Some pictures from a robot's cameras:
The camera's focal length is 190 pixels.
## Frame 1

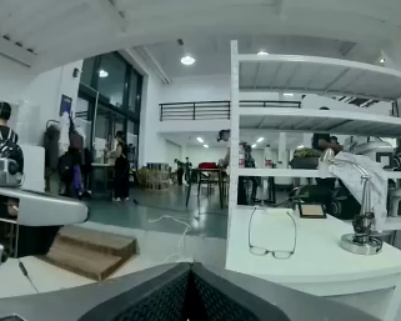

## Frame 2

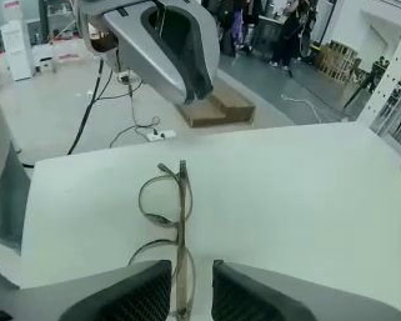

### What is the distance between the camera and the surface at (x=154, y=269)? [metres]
0.09

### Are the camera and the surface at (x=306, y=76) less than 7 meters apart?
yes

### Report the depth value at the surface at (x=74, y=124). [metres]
1.51

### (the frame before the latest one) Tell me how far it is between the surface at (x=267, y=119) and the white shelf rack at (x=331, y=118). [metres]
0.48

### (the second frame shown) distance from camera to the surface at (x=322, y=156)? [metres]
0.29

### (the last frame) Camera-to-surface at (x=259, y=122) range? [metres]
1.76

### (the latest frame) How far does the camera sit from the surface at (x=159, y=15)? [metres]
0.15

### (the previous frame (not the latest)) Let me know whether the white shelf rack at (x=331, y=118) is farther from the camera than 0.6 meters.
yes

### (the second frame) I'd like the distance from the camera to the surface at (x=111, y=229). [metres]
0.15

